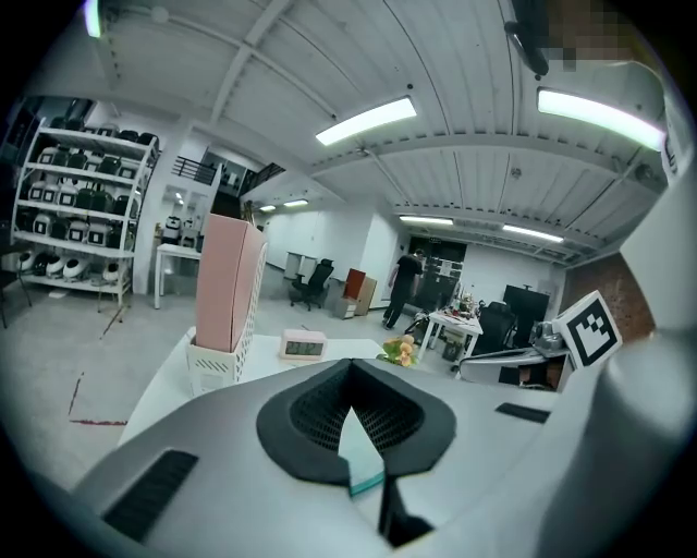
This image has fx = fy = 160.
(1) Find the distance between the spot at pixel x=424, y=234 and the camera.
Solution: 4.48 m.
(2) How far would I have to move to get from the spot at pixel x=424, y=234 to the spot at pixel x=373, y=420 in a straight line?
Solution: 5.10 m.
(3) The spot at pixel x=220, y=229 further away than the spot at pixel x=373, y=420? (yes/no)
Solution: Yes.
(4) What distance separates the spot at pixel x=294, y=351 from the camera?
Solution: 0.43 m.
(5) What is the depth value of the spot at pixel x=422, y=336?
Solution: 2.90 m.
